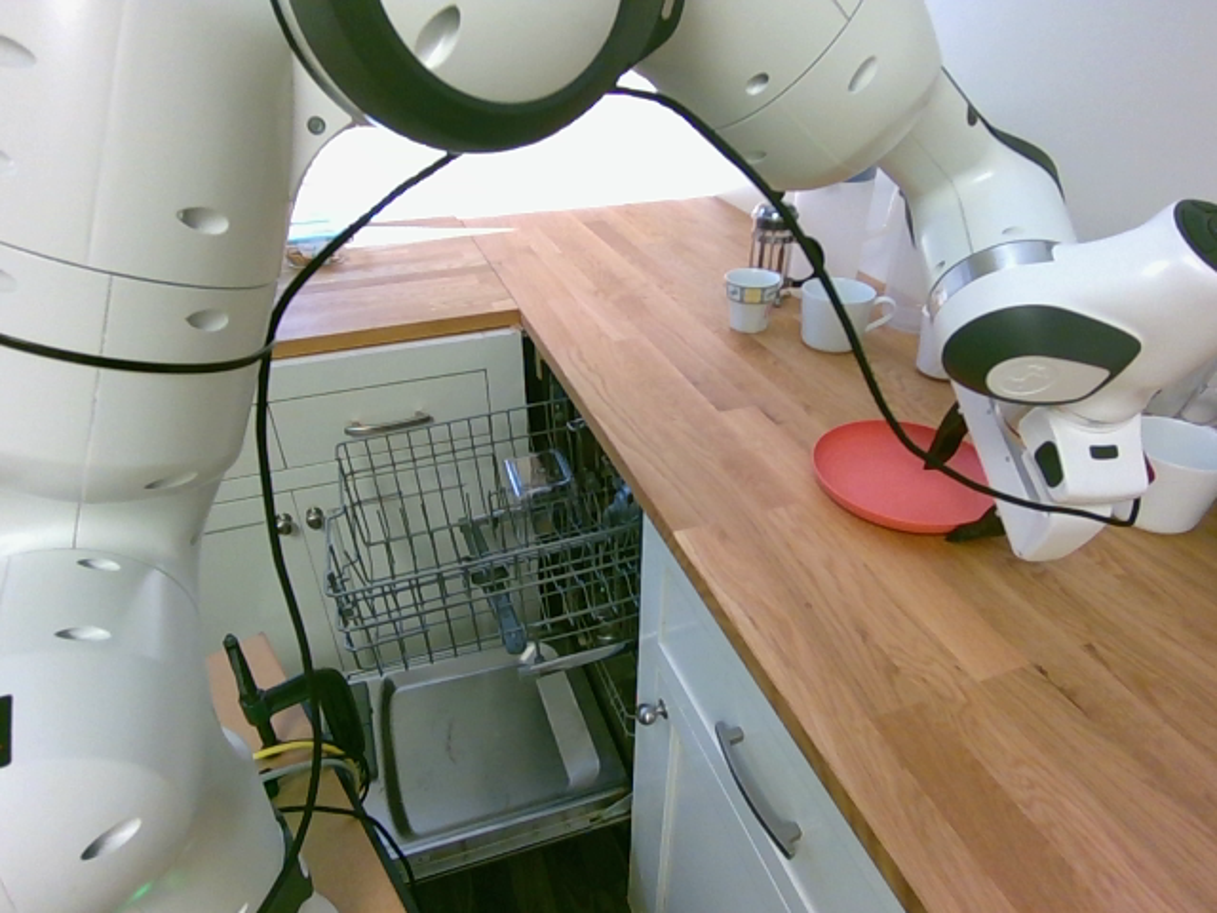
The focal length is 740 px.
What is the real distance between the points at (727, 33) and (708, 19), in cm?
0.9
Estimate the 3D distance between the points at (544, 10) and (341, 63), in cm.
6.2
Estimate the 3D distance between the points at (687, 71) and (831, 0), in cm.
5.9
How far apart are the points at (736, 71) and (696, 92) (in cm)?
2.1
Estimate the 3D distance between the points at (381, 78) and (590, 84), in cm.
5.9
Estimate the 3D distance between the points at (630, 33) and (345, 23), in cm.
7.9
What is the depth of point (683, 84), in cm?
30.9
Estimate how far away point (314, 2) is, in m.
0.197
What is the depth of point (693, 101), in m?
0.318
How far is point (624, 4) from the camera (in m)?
0.208
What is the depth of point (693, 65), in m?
0.296
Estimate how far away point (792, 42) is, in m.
0.285
